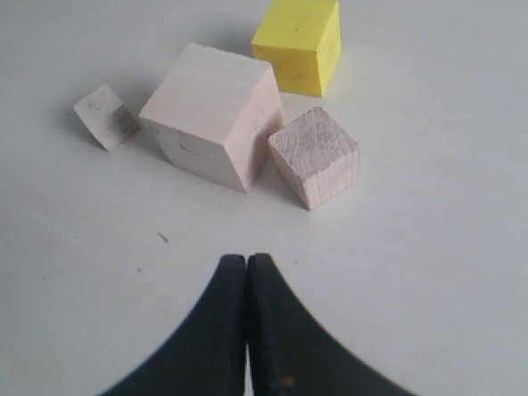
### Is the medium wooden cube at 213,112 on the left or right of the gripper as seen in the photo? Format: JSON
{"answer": "left"}

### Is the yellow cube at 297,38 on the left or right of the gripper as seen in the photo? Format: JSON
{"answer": "right"}

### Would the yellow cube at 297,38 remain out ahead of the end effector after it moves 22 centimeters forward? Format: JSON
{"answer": true}

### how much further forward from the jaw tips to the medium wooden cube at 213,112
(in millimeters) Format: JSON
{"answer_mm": 219}

